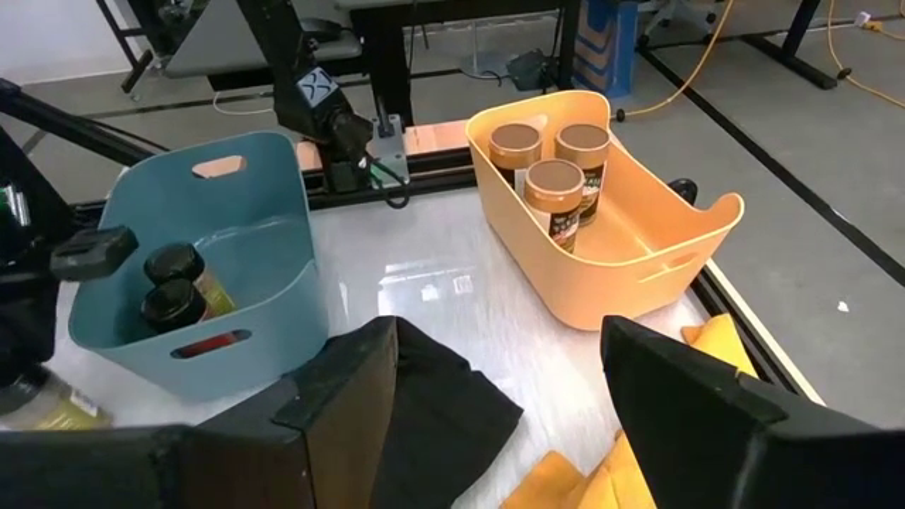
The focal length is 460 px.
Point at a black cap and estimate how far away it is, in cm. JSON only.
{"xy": [174, 262], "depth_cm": 39.4}
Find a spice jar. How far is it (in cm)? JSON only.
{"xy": [555, 181], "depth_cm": 44.6}
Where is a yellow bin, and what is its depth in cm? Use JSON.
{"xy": [652, 239], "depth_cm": 51.8}
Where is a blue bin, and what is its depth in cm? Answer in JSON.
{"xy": [234, 212], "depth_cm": 58.3}
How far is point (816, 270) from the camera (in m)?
1.564
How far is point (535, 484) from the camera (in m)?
0.354
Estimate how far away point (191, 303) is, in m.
0.370
